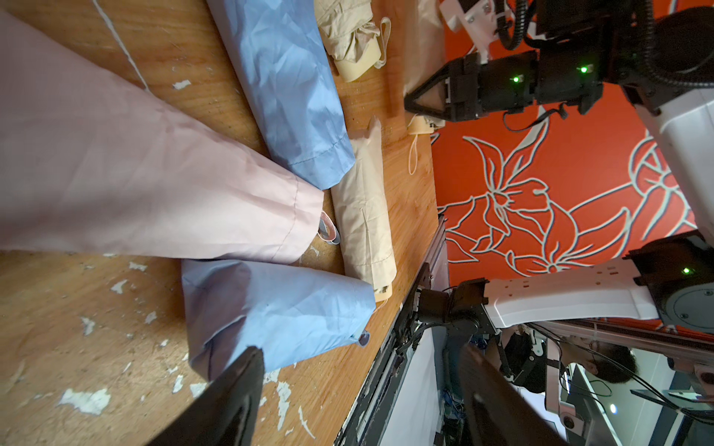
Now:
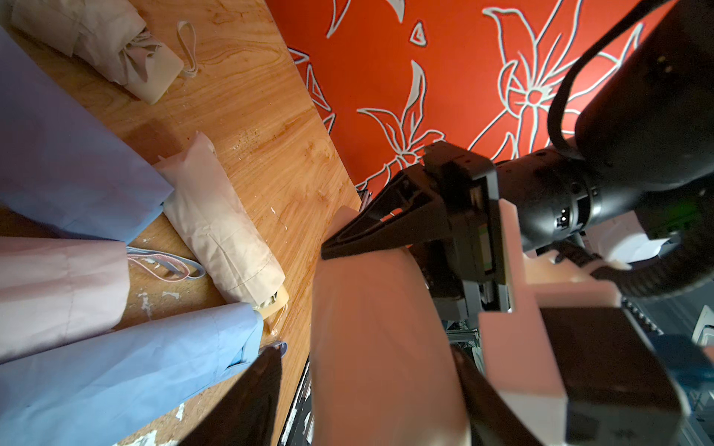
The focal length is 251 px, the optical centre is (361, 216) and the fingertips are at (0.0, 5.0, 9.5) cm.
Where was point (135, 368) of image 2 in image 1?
[315, 306]
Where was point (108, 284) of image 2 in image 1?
[309, 224]
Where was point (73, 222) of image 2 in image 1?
[301, 162]
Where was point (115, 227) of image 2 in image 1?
[324, 177]
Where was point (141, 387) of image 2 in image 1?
[314, 326]
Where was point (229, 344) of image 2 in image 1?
[358, 316]
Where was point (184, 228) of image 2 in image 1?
[344, 197]
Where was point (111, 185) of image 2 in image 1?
[332, 140]
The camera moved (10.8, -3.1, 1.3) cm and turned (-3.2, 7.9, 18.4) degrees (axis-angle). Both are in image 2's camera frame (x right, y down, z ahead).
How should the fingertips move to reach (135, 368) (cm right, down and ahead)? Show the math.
Match in image 1: (315, 306)
Lens distortion: small
Corrected for the turn = (315, 306) rotated by (3.2, -7.9, -18.4) degrees = (309, 308)
Shift in x = 309 - 135 = 174 px
Pixels from centre = 309 - 361 = -52 px
Depth = (focal length * move right - pixels from centre * move ahead) / shift = (251 * 10.8 - (-52) * 1.3) / 174 = (2710.8 - (-67.6)) / 174 = 2778.4 / 174 = 16.0 cm
Right of the camera: about -14.5 cm
Down from the camera: about 9.2 cm
Offset = (right, down, depth) - fingertips = (-14.5, 9.2, 16.0) - (0.0, 5.0, 9.5) = (-14.5, 4.2, 6.5) cm
Between the fingers? no
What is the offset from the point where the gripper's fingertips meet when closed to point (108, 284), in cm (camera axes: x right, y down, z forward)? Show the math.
Match in image 1: (309, 224)
Lens distortion: small
Corrected for the turn = (309, 224) rotated by (3.2, -7.9, -18.4) degrees = (276, 232)
Shift in x = 276 - 108 = 168 px
Pixels from centre = 276 - 361 = -85 px
Depth = (focal length * move right - pixels from centre * move ahead) / shift = (251 * 10.8 - (-85) * 1.3) / 168 = (2710.8 - (-110.5)) / 168 = 2821.3 / 168 = 16.8 cm
Right of the camera: about -17.0 cm
Down from the camera: about 4.3 cm
Offset = (right, down, depth) - fingertips = (-17.0, 4.3, 16.8) - (0.0, 5.0, 9.5) = (-17.0, -0.7, 7.3) cm
Between the fingers? no
